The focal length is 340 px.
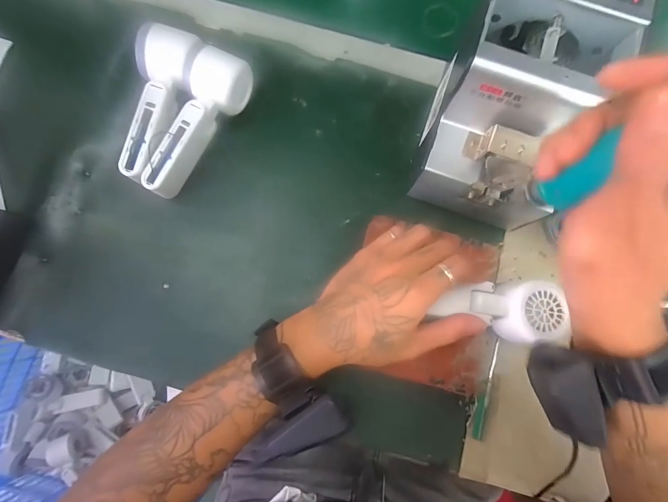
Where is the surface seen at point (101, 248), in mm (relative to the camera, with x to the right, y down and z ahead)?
(-248, -3, 360)

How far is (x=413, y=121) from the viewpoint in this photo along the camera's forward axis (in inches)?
15.34

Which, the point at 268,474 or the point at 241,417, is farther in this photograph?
the point at 268,474

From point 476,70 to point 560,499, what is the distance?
1.299 ft

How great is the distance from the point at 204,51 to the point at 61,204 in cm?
21.8

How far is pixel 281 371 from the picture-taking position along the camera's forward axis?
265mm

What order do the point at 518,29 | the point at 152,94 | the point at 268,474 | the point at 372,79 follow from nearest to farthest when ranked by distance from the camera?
the point at 518,29 < the point at 152,94 < the point at 372,79 < the point at 268,474

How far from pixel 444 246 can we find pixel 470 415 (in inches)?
7.14

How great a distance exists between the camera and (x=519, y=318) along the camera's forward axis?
11.34 inches

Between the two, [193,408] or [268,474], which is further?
[268,474]

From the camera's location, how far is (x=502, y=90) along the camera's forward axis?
0.856 ft

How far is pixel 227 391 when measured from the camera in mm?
270

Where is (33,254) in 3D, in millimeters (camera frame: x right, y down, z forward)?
(-304, 3, 342)

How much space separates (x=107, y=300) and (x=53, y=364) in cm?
57.4

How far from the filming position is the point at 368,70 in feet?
1.306

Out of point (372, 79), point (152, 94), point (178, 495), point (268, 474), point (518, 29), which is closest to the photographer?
point (178, 495)

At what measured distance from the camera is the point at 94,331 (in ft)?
1.170

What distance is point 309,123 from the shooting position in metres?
0.395

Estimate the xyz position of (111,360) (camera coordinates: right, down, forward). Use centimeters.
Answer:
(-23.3, 11.5, 35.5)

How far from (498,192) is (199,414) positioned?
31.6 centimetres

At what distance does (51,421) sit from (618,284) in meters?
1.003

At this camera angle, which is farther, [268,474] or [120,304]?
[268,474]

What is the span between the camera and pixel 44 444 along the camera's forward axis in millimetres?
699
